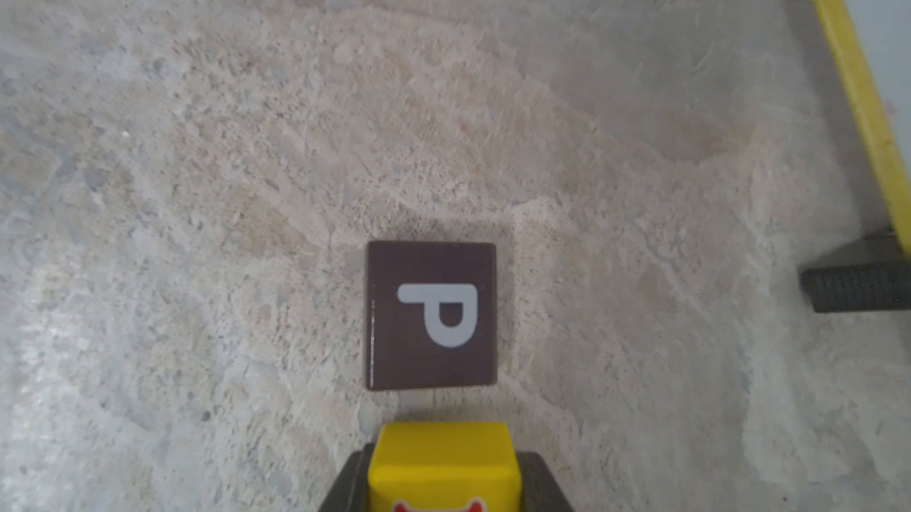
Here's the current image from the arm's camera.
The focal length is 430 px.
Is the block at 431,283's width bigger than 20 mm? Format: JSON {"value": true}
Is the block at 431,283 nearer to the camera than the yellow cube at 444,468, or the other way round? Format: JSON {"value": "yellow cube"}
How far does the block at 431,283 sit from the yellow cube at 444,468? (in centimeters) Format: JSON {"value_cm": 3.6}
